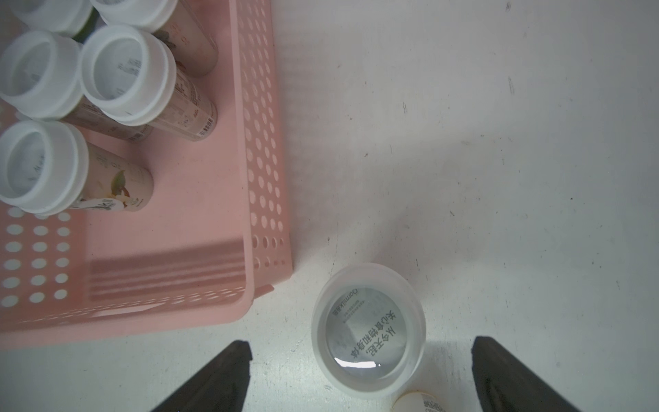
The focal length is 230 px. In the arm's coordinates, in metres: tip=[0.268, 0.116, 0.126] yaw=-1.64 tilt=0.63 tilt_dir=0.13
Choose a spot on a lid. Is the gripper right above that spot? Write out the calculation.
Lid: pixel (369, 319)
Going straight down, the gripper lands at: (363, 319)
Offset right in the image: about 0.003 m
Offset up in the image: about -0.001 m
Image right, in the arm's axes = (cos(yaw), sin(yaw)) = (cos(-1.64), sin(-1.64)) = (-0.069, -0.998)
Image up, in the arm's axes = (-sin(yaw), cos(yaw)) = (0.998, -0.069)
Move = offset right * image right + offset up * image up = 0.003 * (-0.069, -0.998) + (-0.001) * (0.998, -0.069) = (-0.001, -0.003) m
Target = tip + move = (0.268, 0.116) + (-0.001, -0.003) = (0.267, 0.113) m
Length of the move = sqrt((-0.001)^2 + (-0.003)^2) = 0.003 m
Lined up (within 0.02 m)? 0.003 < 0.02, so yes
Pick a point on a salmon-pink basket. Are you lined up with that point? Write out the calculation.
Salmon-pink basket: pixel (175, 265)
Going straight down, the gripper lands at: (363, 319)
Offset right in the image: about -0.198 m
Offset up in the image: about 0.022 m
Image right, in the arm's axes = (cos(yaw), sin(yaw)) = (cos(-1.64), sin(-1.64)) = (-0.069, -0.998)
Image up, in the arm's axes = (-sin(yaw), cos(yaw)) = (0.998, -0.069)
Move = offset right * image right + offset up * image up = -0.198 * (-0.069, -0.998) + 0.022 * (0.998, -0.069) = (0.036, 0.196) m
Target = tip + move = (0.268, 0.116) + (0.036, 0.196) = (0.304, 0.312) m
Length of the move = sqrt(0.036^2 + 0.196^2) = 0.199 m
Lined up (within 0.02 m)? 0.199 >= 0.02, so no
